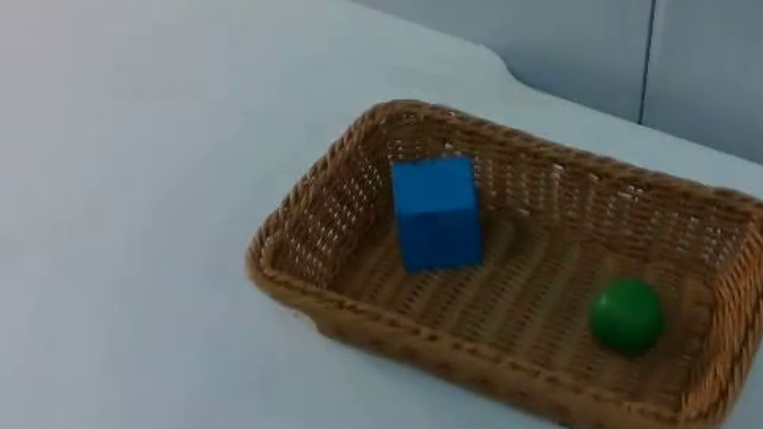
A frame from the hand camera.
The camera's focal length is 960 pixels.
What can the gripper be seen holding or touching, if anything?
Nothing visible
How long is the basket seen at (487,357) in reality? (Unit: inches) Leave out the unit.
11.5
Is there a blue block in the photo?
Yes, there is a blue block in the photo.
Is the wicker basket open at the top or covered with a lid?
The basket is open at the top.
